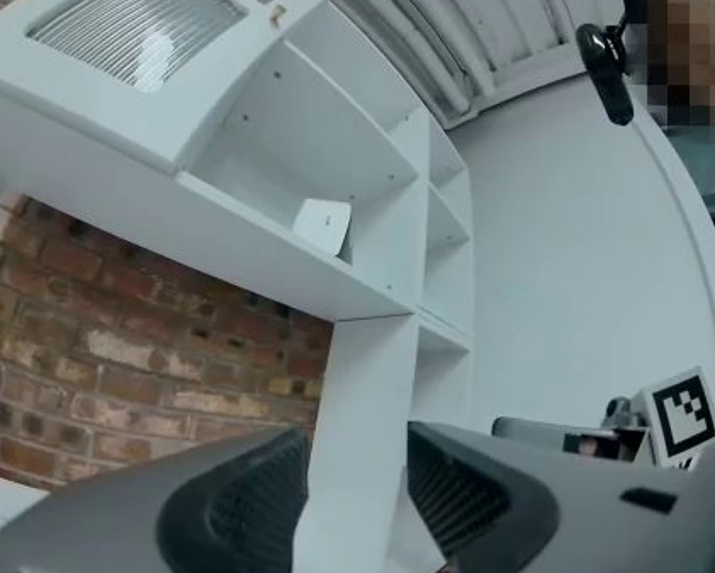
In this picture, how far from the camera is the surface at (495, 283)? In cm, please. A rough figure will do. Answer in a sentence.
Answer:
From where the picture was taken, the surface at (495, 283) is about 94cm away.
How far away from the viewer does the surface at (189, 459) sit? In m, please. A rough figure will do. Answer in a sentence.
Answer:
The distance from the camera to the surface at (189, 459) is 0.07m.
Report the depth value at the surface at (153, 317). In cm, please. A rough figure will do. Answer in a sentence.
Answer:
The estimated depth of the surface at (153, 317) from the camera is 39cm.
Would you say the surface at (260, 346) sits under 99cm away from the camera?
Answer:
yes
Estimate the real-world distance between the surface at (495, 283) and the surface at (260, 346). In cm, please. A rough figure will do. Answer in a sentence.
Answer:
As the crow flies, the surface at (495, 283) to the surface at (260, 346) is 87cm.
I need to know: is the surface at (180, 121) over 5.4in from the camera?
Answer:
yes
